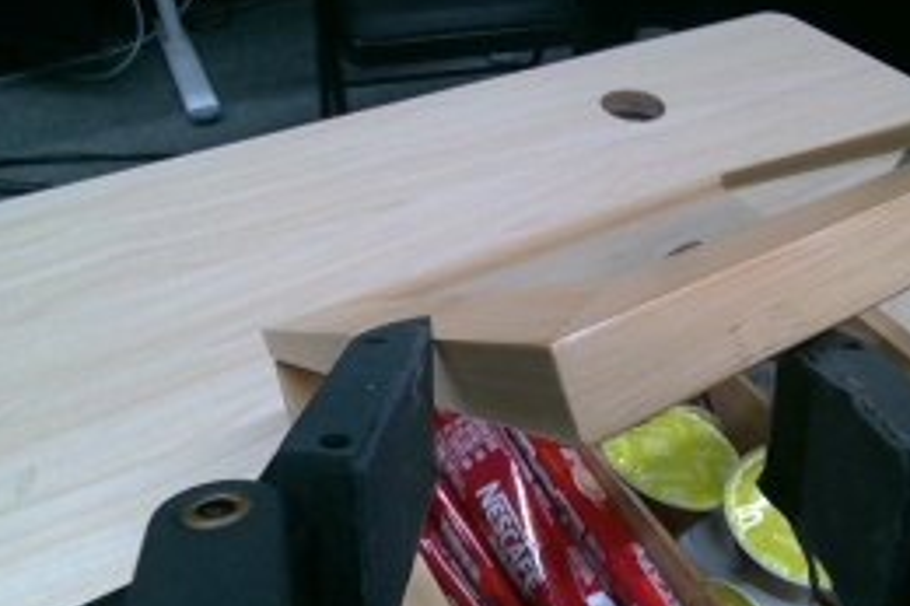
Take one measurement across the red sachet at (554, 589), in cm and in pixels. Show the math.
Physical size ≈ 2.2 cm
Edges: (531, 604), (591, 567)
Size in pixels = √((591 - 531)² + (604 - 567)²) = 70 px
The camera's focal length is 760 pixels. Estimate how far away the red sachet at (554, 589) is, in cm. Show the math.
Depth = focal length × physical size / size in pixels = 760 × 2.2 / 70 = 23.9 cm
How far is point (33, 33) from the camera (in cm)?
165.9
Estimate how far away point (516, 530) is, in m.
0.231
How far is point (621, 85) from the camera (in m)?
0.608
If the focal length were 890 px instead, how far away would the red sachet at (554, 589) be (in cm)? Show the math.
Depth = focal length × physical size / size in pixels = 890 × 2.2 / 70 = 28.0 cm
